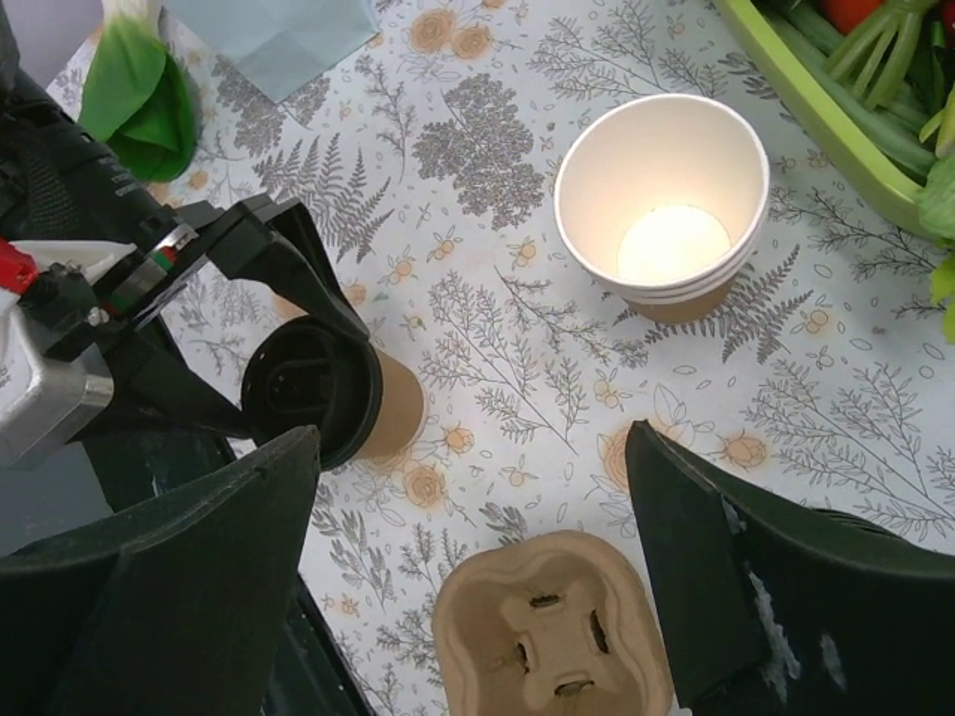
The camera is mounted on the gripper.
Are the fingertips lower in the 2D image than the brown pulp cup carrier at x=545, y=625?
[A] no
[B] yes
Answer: A
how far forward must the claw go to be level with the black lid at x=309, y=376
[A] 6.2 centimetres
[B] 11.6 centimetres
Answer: B
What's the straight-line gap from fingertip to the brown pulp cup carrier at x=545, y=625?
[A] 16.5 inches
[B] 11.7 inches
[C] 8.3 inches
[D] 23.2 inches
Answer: C
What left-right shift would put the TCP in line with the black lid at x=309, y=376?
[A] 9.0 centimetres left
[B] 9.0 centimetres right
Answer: A
